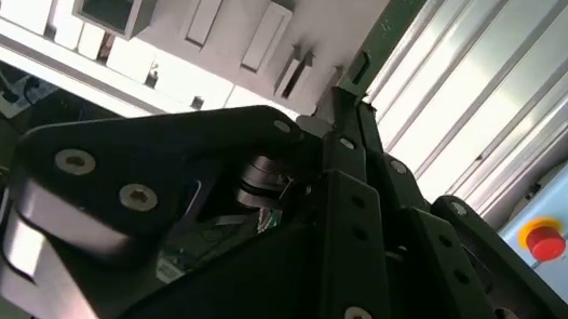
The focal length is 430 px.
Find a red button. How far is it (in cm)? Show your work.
Pixel: (546, 243)
Edge pixels: (538, 227), (554, 259)
Apparent span = √((554 − 538)² + (259 − 227)²) = 36 px
Physical span ≈ 3.1 cm
Distance from the camera = focal length × physical span ÷ apparent span = 430 × 3.1 ÷ 36 = 37.0 cm
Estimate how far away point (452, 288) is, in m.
0.079
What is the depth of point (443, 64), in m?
0.340
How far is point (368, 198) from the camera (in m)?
0.096
